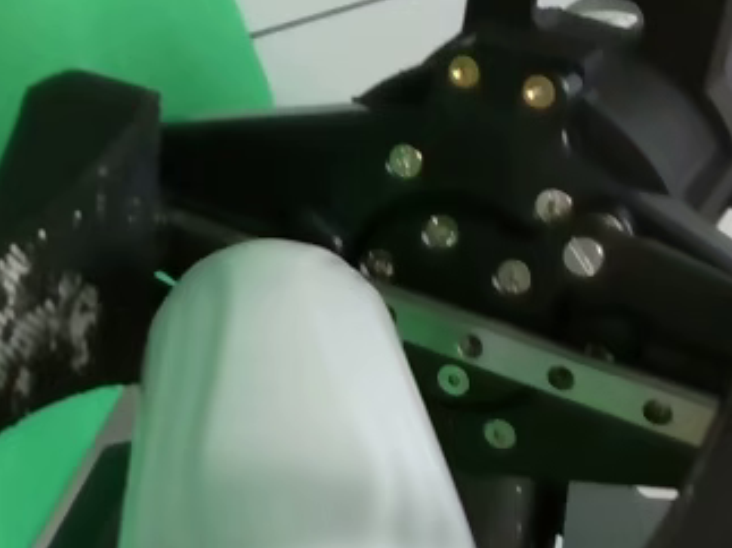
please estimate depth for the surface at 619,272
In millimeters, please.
216 mm
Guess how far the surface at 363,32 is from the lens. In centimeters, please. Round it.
75 cm
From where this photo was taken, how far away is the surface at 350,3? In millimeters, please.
741 mm
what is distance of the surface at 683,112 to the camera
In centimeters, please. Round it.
25 cm
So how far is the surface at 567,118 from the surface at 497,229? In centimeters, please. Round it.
2 cm
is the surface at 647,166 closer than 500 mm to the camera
yes
